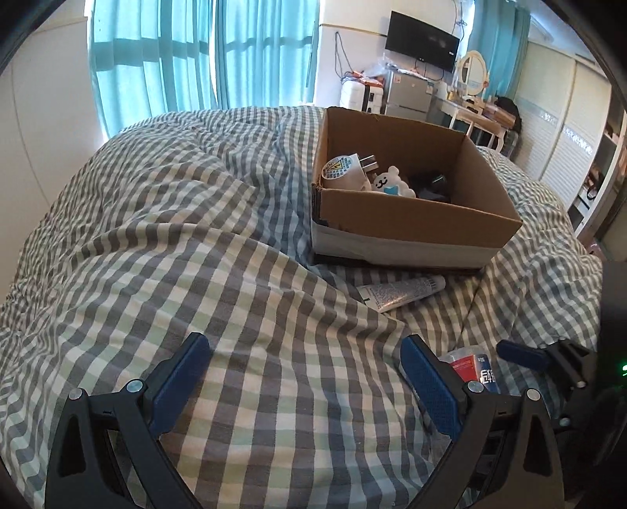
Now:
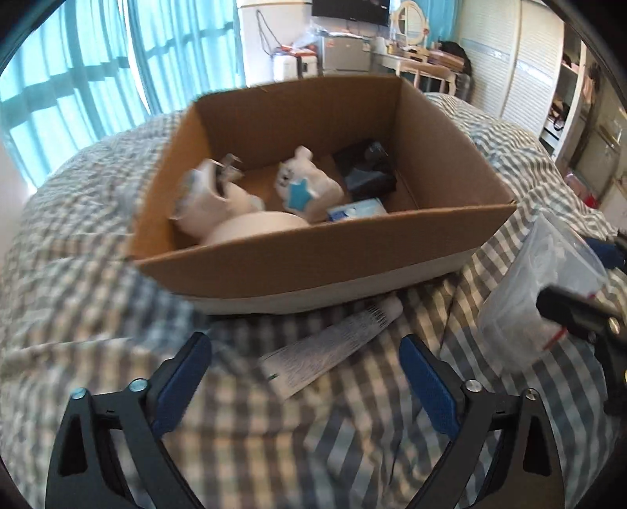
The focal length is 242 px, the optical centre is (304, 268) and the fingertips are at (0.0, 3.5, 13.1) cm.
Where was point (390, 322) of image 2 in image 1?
[437, 291]
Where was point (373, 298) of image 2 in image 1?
[428, 273]
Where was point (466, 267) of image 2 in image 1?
[488, 268]
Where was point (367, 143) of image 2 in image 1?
[435, 173]
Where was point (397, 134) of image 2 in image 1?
[456, 174]
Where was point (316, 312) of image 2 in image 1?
[392, 270]
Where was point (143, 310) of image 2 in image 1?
[267, 237]
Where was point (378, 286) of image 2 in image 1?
[436, 259]
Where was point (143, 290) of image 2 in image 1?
[265, 227]
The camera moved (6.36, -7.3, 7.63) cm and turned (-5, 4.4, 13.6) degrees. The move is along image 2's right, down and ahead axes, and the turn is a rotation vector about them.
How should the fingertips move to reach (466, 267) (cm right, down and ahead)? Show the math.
In image 1: (488, 268)
Lens distortion: too large to triangulate
Depth by eye ≈ 17.9 cm
Right of the camera ≈ 14.4 cm
Down from the camera ≈ -0.1 cm
From the fingertips = (right, down, depth) - fingertips = (14.4, -0.1, 17.9) - (0.0, 3.5, 13.1) = (14.4, -3.6, 4.8) cm
Would closing now pinch that exact spot? no
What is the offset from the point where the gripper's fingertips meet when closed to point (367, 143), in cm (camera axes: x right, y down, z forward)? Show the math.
In image 1: (435, 173)
Lens distortion: too large to triangulate
Depth by eye ≈ 22.9 cm
Right of the camera ≈ 6.8 cm
Down from the camera ≈ -13.6 cm
From the fingertips = (right, down, depth) - fingertips = (6.8, -13.6, 22.9) - (0.0, 3.5, 13.1) = (6.8, -17.1, 9.8) cm
Would closing now pinch that exact spot? no
